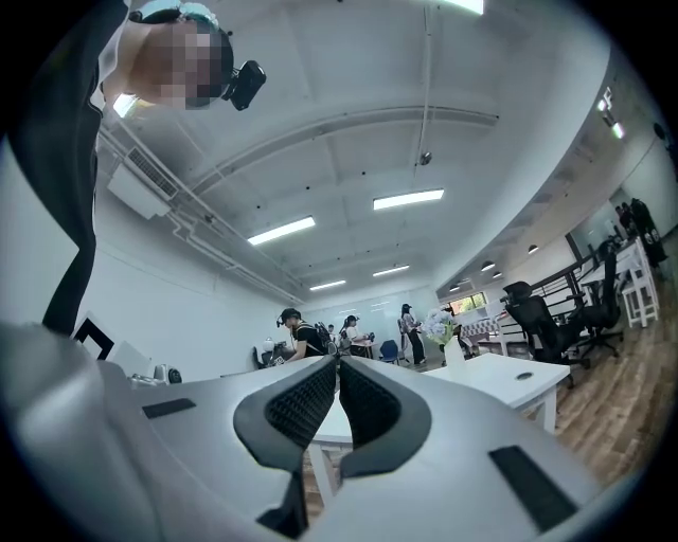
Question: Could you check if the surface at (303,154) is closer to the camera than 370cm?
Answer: Yes.

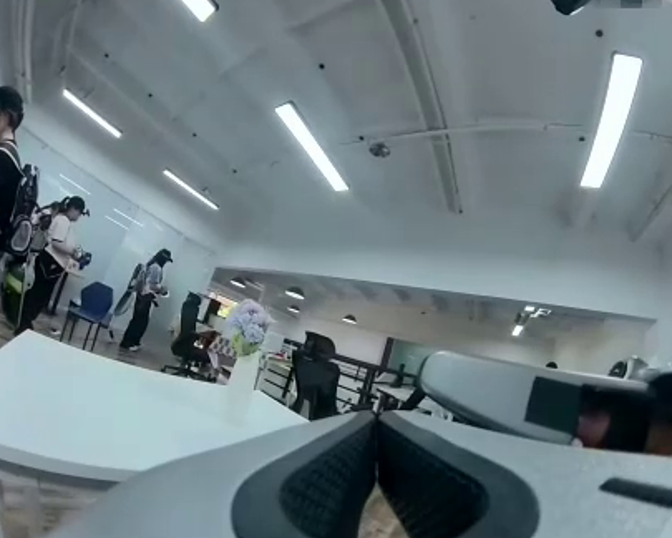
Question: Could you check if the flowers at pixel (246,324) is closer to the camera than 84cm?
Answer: Yes.

